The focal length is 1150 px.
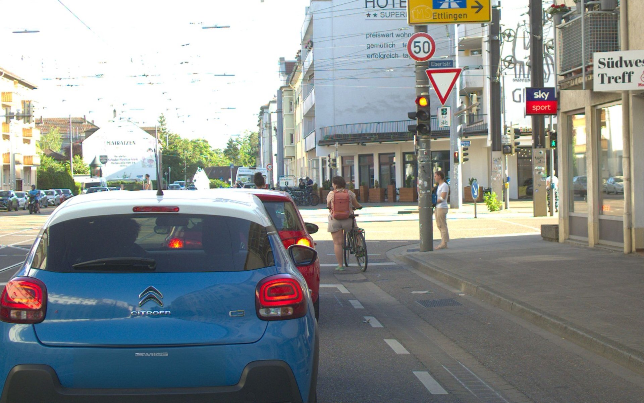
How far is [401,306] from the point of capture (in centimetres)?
1474

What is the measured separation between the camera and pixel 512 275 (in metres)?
16.7

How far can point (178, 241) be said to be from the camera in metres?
5.66

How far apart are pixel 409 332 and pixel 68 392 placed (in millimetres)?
7029

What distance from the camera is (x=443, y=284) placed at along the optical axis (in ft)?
56.4

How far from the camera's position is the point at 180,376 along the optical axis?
5.53m

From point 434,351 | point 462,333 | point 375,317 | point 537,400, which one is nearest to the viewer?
point 537,400

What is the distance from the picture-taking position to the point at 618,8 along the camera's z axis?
1894cm

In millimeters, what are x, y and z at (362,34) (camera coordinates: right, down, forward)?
(2765, -10412, 73873)

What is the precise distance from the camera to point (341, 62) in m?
74.0

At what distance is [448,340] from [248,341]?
605cm

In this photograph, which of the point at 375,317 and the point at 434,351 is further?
the point at 375,317

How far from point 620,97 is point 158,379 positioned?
15805 mm

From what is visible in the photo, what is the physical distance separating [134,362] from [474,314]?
26.5ft

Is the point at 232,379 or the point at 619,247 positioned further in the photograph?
the point at 619,247

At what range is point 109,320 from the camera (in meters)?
5.60

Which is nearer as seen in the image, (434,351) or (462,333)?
(434,351)

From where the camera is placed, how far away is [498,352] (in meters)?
10.4

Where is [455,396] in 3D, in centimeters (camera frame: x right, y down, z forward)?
(99, 144, 837)

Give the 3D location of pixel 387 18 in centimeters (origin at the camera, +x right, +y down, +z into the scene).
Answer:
(436, -1142, 7397)

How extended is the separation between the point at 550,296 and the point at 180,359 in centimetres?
886

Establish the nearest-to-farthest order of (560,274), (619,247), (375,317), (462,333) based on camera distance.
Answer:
(462,333), (375,317), (560,274), (619,247)

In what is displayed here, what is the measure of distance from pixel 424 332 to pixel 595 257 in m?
7.78
